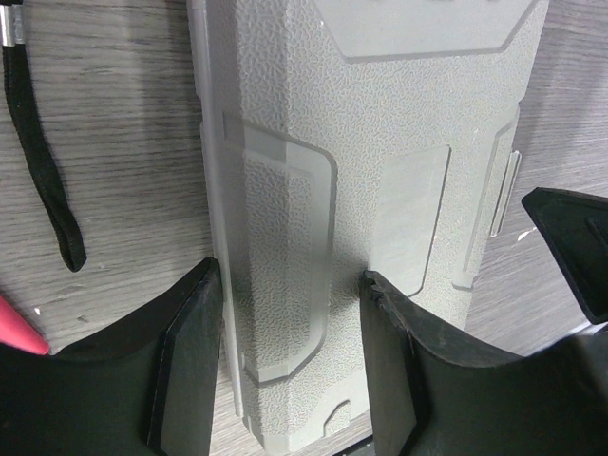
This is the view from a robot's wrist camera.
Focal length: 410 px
(1) Is the black strap at (42,180) positioned to the left or right of the gripper in this frame?
Solution: left
(2) How far ahead, along the approach direction, is the black strap at (42,180) from the gripper fingers? (in cm)
Solution: 0.5
